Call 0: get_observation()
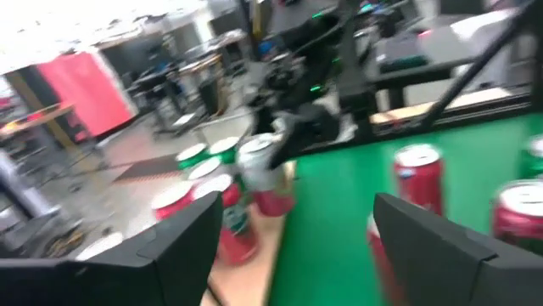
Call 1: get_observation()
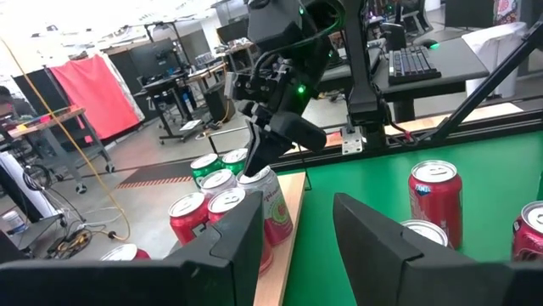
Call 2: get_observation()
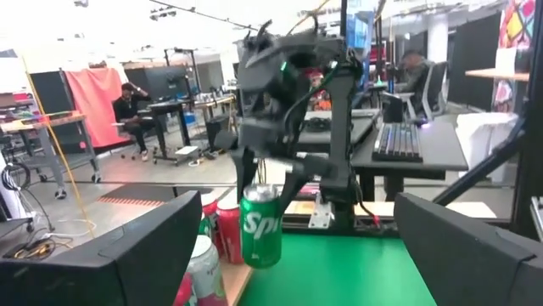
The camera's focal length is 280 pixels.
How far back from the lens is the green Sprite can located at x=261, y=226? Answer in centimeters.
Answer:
38.6
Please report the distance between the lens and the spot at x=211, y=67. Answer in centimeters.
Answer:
506.4
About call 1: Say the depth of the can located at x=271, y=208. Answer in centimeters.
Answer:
41.1
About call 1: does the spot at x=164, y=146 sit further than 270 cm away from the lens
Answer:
Yep.
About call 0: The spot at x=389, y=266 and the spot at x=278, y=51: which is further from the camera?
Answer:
spot at x=278, y=51
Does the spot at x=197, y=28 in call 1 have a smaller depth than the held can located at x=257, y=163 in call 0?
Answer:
Nope.
